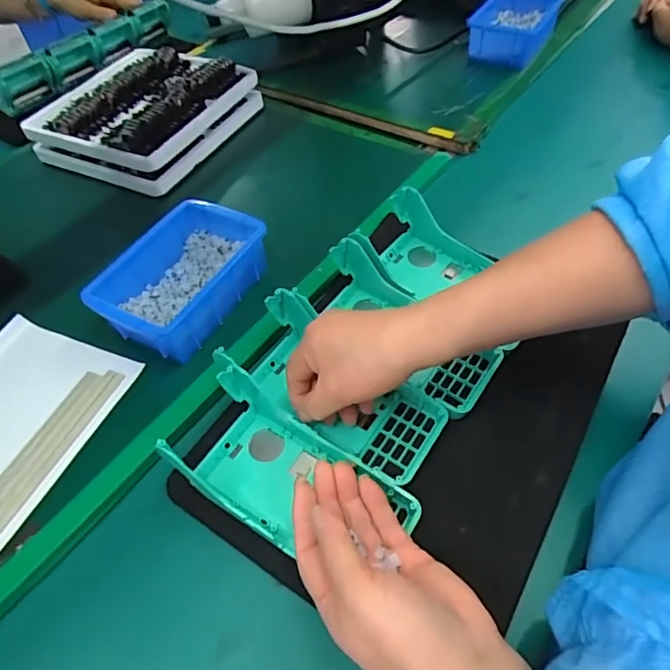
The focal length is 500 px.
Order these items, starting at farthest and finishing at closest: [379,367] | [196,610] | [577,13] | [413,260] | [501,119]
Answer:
[577,13] > [501,119] > [413,260] > [196,610] > [379,367]

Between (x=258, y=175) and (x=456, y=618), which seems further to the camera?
(x=258, y=175)

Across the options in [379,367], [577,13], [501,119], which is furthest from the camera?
[577,13]

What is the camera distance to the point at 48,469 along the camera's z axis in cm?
38.6

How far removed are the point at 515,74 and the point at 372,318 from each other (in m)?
0.545

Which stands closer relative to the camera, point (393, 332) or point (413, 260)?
point (393, 332)

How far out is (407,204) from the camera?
48.1 cm

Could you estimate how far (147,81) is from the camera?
65.9cm

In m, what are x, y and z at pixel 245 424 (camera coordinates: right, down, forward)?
(-0.069, 0.070, 0.389)

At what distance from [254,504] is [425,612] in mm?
153

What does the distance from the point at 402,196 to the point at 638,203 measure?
0.731 feet

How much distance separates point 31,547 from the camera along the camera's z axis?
1.139 ft

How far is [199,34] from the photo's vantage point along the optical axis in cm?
88.8

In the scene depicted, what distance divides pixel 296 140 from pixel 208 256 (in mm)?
240

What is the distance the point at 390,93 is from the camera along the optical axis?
0.688 metres

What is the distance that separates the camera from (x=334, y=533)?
28.0cm

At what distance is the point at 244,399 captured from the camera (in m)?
0.389

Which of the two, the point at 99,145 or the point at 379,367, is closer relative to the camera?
the point at 379,367

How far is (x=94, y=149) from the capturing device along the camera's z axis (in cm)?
57.2

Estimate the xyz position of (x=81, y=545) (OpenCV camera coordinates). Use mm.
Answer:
(-183, 152, 363)

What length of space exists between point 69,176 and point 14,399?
0.323m

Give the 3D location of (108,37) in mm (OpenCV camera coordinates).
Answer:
(-348, -457, 771)

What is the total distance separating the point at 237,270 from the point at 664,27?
740mm
